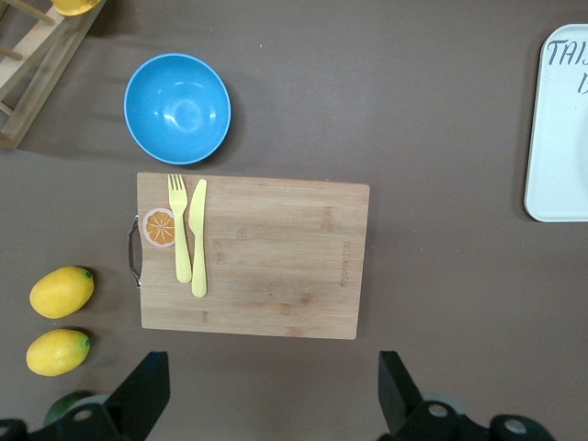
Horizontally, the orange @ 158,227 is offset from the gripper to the left.
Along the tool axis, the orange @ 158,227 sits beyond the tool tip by 34.6 centimeters.
